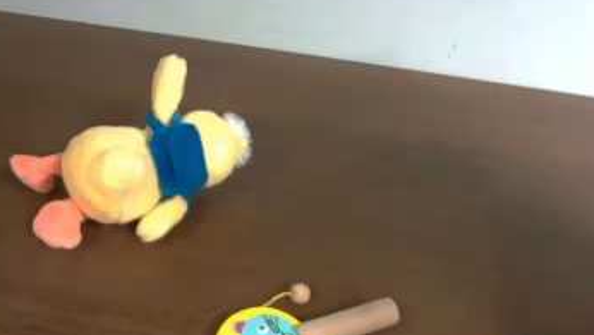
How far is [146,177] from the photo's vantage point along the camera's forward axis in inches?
12.71

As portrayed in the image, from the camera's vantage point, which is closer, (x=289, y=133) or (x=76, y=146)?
(x=76, y=146)

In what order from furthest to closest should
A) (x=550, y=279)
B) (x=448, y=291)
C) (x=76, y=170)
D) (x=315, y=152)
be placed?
(x=315, y=152) → (x=550, y=279) → (x=448, y=291) → (x=76, y=170)

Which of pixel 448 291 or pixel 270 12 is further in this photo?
pixel 270 12

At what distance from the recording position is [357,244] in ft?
1.225

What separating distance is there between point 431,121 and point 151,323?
1.119 feet

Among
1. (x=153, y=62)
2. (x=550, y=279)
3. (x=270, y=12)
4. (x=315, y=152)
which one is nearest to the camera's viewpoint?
(x=550, y=279)

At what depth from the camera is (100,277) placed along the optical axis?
311mm

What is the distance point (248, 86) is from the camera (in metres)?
0.540

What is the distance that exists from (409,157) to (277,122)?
0.115 meters

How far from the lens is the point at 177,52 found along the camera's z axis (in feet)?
1.903

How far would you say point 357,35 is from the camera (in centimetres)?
60.6

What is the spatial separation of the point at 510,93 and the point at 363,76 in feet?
0.507

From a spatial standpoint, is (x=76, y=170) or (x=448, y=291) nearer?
(x=76, y=170)

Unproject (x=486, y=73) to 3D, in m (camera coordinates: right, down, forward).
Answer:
(0.199, -0.100, 0.622)

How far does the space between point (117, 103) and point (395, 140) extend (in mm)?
244

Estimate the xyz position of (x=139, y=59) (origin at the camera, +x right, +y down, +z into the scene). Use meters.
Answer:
(-0.160, -0.110, 0.553)

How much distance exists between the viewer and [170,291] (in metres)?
0.313

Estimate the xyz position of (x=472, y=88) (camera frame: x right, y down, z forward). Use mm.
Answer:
(181, -82, 609)

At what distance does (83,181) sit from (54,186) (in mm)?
59

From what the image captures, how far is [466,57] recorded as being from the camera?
24.14 inches

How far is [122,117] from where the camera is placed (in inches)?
18.05

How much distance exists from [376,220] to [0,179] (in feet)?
0.867
